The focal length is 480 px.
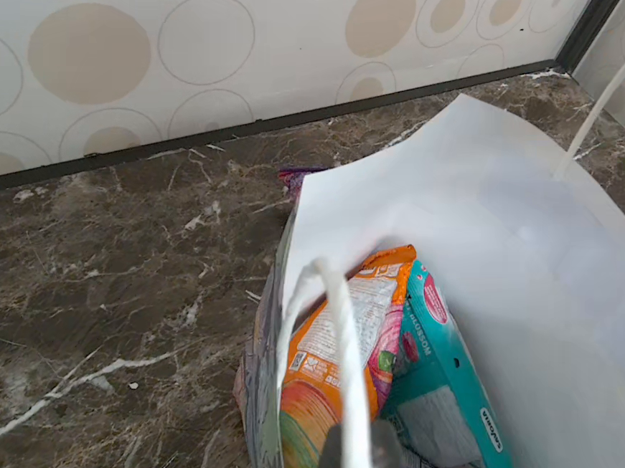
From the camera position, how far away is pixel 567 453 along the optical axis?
26.9 cm

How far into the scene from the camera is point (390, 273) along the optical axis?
0.313 meters

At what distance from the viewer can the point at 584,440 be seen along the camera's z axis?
258mm

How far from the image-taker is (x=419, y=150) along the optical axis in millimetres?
238

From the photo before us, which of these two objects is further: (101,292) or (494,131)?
(101,292)

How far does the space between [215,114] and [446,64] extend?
0.363 metres

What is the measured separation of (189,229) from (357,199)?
0.985 feet

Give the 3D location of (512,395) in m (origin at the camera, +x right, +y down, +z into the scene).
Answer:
(0.127, 0.094, 0.303)

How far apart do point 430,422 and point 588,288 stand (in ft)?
0.426

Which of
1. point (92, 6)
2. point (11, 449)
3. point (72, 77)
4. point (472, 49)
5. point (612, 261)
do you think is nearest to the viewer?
point (612, 261)

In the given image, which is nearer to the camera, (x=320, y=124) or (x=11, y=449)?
(x=11, y=449)

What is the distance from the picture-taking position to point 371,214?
255mm

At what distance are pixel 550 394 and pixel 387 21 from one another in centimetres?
47.0

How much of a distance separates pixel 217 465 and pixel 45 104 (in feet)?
1.155

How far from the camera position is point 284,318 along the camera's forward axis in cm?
18.2

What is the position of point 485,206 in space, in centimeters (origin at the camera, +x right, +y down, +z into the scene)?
(10.4, -1.6, 27.7)

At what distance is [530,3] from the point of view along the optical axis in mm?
681

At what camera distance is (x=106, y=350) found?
16.71 inches

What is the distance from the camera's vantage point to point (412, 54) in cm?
65.8

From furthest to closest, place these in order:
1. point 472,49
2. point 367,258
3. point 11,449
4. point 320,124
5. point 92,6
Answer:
point 472,49
point 320,124
point 92,6
point 11,449
point 367,258

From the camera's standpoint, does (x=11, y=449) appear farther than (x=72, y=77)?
No

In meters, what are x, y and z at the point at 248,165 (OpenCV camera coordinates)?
(-0.069, -0.075, 0.549)

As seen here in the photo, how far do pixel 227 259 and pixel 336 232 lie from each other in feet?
0.860
